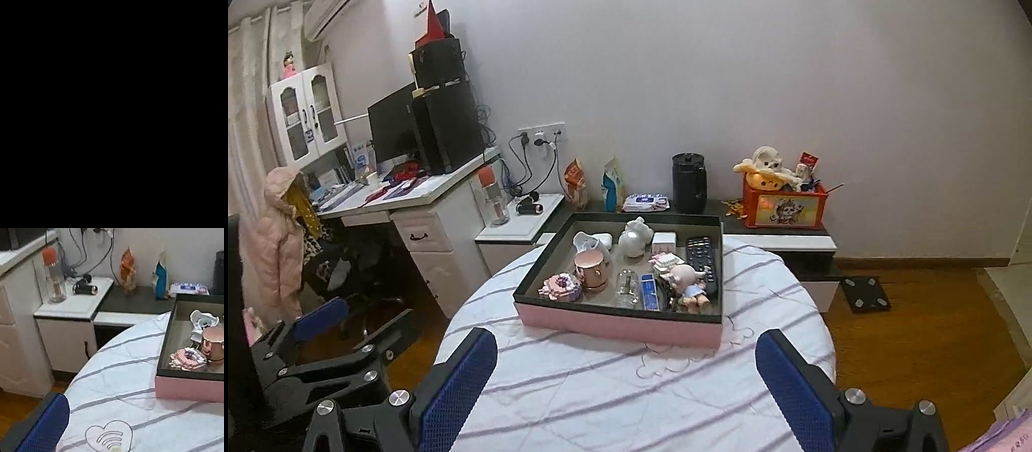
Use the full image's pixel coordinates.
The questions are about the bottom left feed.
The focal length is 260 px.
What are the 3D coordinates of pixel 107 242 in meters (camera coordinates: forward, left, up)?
(1.316, 0.036, 0.504)

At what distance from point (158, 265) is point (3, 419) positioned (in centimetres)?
112.6

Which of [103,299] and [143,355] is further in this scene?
[103,299]

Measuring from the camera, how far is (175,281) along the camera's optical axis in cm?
134.5

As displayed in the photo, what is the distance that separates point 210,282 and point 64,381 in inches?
38.20

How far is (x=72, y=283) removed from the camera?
1.41 meters

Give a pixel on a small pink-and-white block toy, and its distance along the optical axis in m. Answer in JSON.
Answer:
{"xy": [188, 357], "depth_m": 0.419}

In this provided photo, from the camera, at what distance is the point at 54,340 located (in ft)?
4.27

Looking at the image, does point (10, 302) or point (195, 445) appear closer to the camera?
point (195, 445)

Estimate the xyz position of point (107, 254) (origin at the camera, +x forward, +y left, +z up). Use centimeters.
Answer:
(135.9, 3.3, 44.9)

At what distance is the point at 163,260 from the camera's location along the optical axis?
119.0cm

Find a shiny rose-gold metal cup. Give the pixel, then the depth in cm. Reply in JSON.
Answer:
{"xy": [215, 341], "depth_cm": 39.8}

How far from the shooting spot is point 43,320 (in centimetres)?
124.1

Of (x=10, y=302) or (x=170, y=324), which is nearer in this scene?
(x=170, y=324)

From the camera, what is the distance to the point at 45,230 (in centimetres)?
128.3

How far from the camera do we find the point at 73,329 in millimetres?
1223

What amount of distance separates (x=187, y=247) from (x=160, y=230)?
0.527 feet

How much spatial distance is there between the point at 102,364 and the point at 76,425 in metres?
0.13

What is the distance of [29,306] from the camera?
3.925 feet
